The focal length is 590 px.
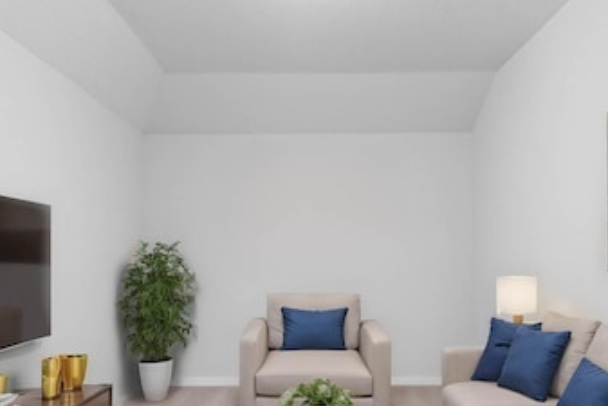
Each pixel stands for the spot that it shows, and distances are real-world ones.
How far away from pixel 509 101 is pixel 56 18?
3.47 metres

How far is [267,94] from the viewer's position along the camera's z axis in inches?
224

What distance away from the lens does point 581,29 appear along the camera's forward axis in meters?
3.77

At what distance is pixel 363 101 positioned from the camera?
5753 millimetres

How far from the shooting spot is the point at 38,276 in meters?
3.60

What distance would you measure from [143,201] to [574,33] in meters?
4.16

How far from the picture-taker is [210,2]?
403 centimetres

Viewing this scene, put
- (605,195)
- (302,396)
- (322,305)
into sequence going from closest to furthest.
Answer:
(302,396), (605,195), (322,305)

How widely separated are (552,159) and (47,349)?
364 cm

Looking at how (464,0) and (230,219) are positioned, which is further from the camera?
(230,219)

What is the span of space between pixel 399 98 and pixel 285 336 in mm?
2474

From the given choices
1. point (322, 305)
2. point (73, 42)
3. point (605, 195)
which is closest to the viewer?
point (605, 195)

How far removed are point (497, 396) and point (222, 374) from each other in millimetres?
3316

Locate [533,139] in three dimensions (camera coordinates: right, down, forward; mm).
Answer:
(1726, -462, 4507)

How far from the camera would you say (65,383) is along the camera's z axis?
3.29 meters

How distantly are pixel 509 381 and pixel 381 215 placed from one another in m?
2.89

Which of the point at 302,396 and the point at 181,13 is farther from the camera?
the point at 181,13

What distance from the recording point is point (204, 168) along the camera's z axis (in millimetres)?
6144

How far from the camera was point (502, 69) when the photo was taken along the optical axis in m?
5.29

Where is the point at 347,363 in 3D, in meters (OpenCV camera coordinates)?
(0.33, 1.23, 4.39)

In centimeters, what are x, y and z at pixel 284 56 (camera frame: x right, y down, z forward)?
(-16, -119, 506)

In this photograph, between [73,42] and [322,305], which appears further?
[322,305]

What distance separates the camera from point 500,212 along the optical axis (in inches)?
204
